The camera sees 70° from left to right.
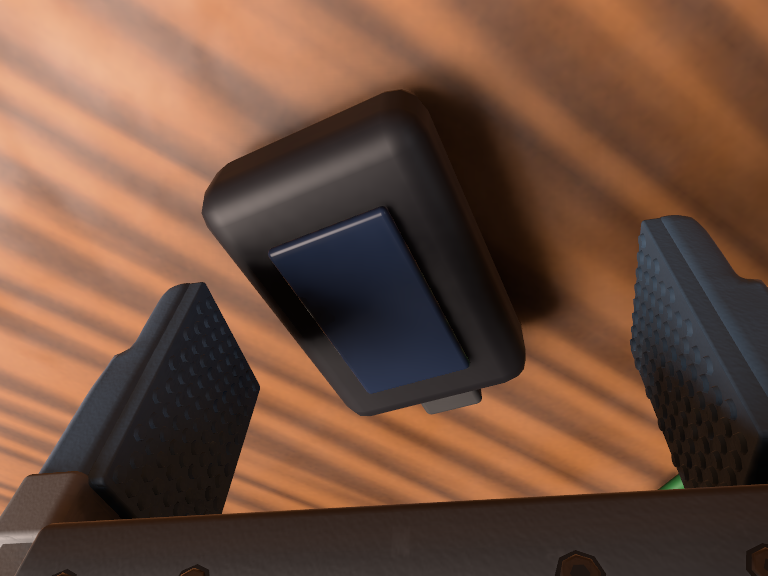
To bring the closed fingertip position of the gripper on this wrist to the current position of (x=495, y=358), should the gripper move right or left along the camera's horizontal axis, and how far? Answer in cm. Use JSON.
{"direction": "right", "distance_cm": 2.2}

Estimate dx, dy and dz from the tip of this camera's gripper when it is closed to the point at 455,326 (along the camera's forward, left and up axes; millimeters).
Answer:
(16, -10, -4)

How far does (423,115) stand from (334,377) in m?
0.08

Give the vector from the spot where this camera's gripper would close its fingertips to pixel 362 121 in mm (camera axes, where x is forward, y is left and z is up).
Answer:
(-11, 14, 43)

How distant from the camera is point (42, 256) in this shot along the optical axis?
0.573ft

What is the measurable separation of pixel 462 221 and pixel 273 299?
0.05 meters

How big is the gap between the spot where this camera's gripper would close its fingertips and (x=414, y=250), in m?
0.02

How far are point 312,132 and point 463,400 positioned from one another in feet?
0.33

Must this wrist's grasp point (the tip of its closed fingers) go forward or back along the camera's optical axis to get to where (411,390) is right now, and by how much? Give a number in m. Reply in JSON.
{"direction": "forward", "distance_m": 0.034}

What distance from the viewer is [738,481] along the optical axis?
79 mm

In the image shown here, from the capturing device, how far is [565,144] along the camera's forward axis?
140 millimetres

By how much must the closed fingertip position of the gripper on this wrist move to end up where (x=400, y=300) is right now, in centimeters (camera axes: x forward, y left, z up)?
(0.8, 0.5, 0.3)

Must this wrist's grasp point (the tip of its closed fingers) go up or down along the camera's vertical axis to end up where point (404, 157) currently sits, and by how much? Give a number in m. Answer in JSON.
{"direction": "up", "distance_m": 0.034}

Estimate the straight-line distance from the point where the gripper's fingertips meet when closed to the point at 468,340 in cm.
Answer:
2.5

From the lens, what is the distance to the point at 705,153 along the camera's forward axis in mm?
139

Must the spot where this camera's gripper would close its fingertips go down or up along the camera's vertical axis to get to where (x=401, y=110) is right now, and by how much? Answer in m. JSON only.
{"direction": "up", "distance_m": 0.044}

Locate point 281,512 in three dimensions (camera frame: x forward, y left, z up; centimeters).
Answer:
(6.9, 1.3, -2.8)

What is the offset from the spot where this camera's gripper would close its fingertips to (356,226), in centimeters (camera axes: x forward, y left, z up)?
(-0.6, 1.5, 2.0)

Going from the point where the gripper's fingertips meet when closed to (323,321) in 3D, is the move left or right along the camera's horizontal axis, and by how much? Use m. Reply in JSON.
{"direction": "left", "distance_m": 0.025}

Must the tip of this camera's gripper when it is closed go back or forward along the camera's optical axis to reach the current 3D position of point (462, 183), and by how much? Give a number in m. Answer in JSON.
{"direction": "forward", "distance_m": 0.018}
